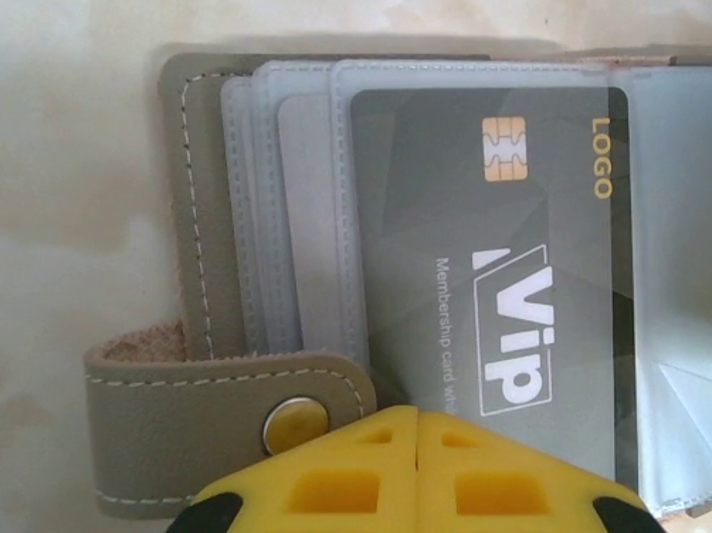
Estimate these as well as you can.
Question: If the robot collected items in top-down order as shown in the photo, which of the snap strap at (224,386) or the dark credit card at (480,260) would be collected earlier?
Answer: the dark credit card

Question: If you were moving the dark credit card at (480,260) instead, would you move it right or left, as the camera sees it, to put it dead centre?
Answer: left

Question: Along the image's horizontal, which way should someone push the dark credit card at (480,260) to move it toward the snap strap at (224,386), right or left?
Answer: left

Question: Could the gripper sweep through the whole right half of the photo and hit the snap strap at (224,386)?
Answer: no

